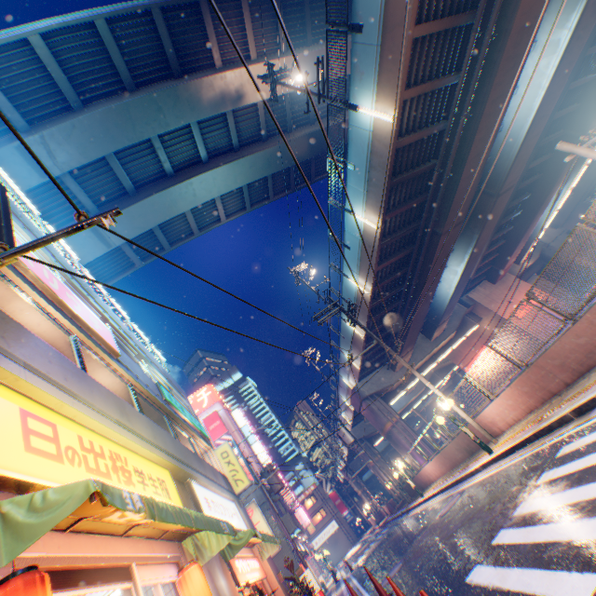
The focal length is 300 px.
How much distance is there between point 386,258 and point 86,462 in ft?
54.2

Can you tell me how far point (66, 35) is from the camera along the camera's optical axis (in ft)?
50.5

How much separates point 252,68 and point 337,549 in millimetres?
74776

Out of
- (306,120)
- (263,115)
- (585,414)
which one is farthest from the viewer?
(306,120)

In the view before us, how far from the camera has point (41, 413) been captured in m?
4.34

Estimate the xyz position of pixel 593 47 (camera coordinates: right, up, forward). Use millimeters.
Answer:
(18185, 15378, 18328)

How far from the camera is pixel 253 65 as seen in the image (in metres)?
19.9

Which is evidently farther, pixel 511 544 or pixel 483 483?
pixel 483 483

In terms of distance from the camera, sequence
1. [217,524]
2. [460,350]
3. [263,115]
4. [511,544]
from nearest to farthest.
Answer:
[511,544]
[217,524]
[263,115]
[460,350]

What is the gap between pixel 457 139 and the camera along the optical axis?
12883mm

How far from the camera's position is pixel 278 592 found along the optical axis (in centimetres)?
1134

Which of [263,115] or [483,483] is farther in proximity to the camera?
[263,115]

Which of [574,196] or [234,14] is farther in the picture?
[574,196]

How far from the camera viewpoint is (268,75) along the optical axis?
16672mm

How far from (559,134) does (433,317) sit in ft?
55.2

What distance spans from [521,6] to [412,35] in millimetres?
3796

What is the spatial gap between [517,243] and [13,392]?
37.0 m

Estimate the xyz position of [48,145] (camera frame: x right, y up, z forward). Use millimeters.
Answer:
(-13375, 8175, 16000)

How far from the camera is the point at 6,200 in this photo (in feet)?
16.0

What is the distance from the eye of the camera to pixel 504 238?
30594 millimetres

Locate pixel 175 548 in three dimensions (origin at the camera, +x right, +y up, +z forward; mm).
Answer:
(-2495, -5112, 6070)

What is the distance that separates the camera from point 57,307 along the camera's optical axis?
22.9ft

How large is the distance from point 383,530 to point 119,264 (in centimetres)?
3267
